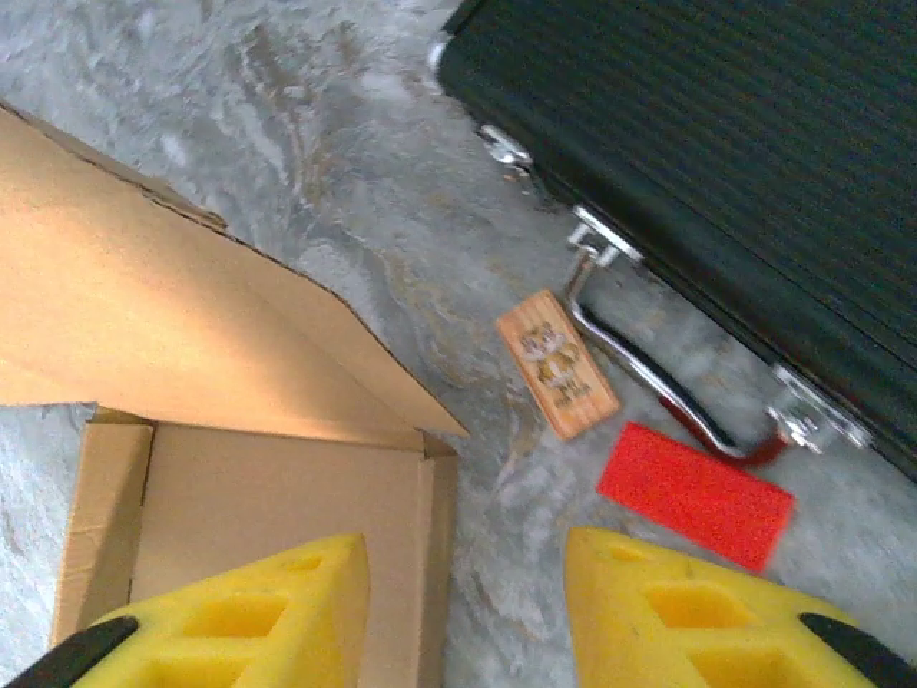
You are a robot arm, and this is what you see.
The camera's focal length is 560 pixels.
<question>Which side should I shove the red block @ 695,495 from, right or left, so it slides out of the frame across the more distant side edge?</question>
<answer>Right.</answer>
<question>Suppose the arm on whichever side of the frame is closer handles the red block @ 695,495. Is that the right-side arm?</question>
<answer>Yes.</answer>
